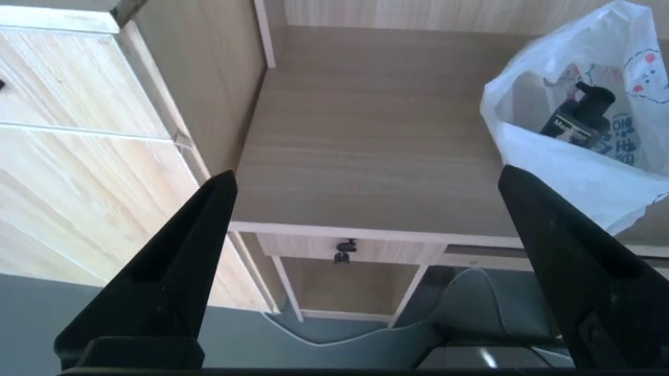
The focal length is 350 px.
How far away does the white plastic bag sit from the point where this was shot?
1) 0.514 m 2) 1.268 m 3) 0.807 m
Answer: 1
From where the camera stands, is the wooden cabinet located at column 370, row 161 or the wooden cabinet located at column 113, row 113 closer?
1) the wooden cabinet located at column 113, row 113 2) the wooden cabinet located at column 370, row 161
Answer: 1
